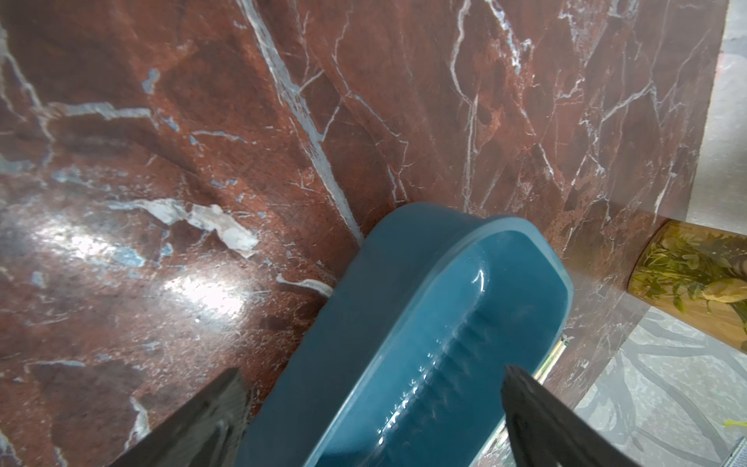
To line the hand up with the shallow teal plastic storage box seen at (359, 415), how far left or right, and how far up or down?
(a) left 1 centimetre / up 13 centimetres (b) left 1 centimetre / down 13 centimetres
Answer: b
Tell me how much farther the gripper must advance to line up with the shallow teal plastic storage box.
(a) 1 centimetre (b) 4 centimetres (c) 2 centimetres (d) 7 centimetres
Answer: d
